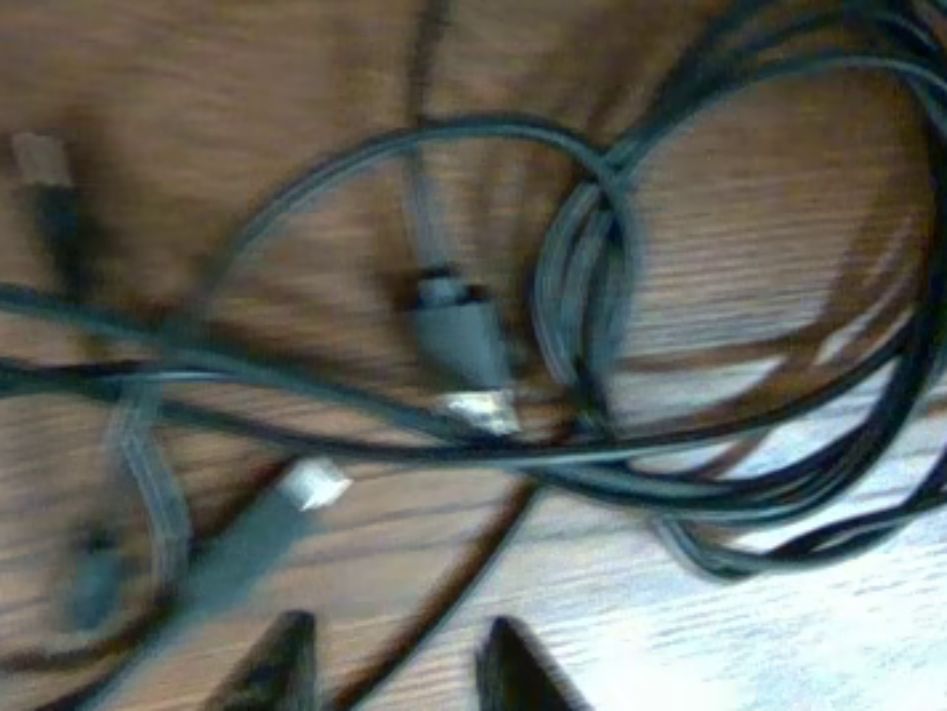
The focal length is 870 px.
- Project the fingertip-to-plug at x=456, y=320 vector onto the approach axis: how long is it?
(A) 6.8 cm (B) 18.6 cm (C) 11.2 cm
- (A)
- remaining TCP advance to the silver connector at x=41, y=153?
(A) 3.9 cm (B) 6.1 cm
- (B)
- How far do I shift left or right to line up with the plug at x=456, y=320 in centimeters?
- Right 0.7 cm
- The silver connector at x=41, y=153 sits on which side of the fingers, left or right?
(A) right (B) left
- (B)
